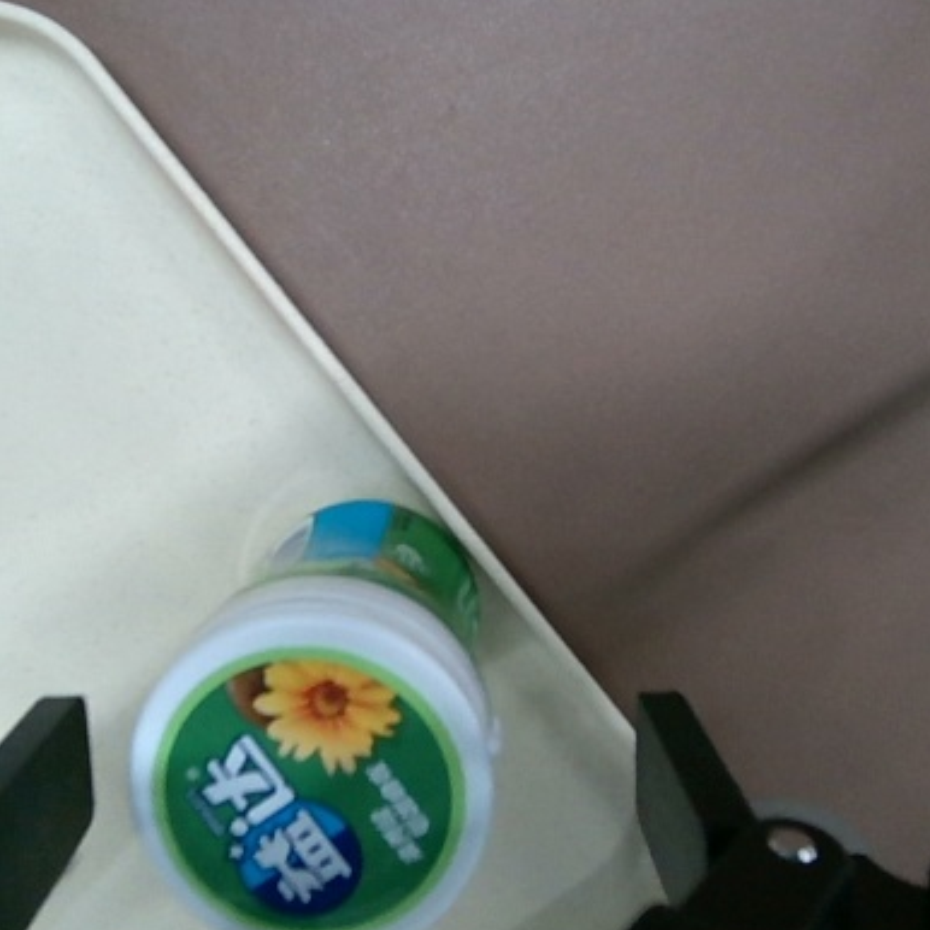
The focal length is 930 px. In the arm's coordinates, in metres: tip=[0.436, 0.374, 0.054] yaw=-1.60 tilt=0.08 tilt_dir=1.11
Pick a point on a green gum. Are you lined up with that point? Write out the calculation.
Green gum: pixel (319, 757)
Spot straight below the gripper: (371, 703)
Offset right in the picture ≈ -0.005 m
Offset up in the picture ≈ 0.001 m
Picture right, in the arm's axes = (cos(yaw), sin(yaw)) = (cos(-1.60), sin(-1.60)) = (-0.029, -1.000)
Picture up, in the arm's axes = (-sin(yaw), cos(yaw)) = (1.000, -0.029)
Move = offset right · picture right + offset up · picture up = -0.005 · (-0.029, -1.000) + 0.001 · (1.000, -0.029) = (0.001, 0.005) m
Goal = tip + move = (0.436, 0.374) + (0.001, 0.005) = (0.437, 0.379) m
Length of the move = √(0.001² + 0.005²) = 0.005 m
Lined up (within 0.02 m)? 0.005 < 0.02, so yes
